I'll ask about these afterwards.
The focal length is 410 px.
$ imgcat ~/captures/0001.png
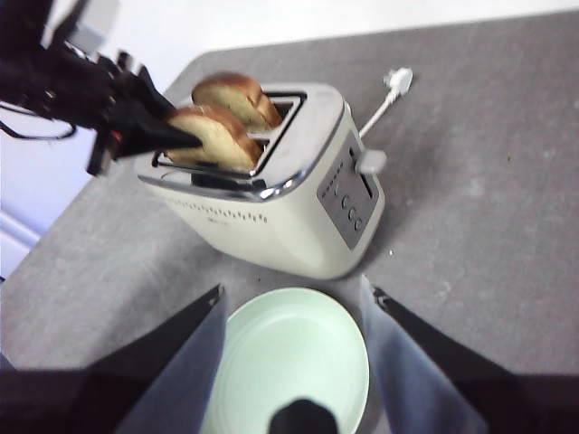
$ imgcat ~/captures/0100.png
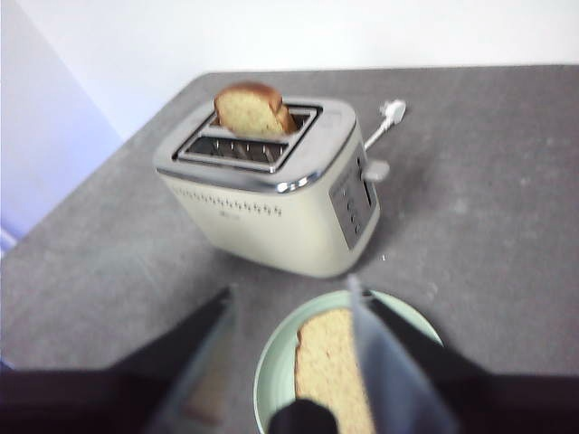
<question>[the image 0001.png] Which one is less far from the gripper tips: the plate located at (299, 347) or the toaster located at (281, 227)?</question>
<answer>The toaster.</answer>
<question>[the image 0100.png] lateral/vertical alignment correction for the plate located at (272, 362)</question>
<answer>Left 1.1 in, then down 10.1 in.</answer>
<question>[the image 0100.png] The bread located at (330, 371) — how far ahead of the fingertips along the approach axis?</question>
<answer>9.2 in.</answer>
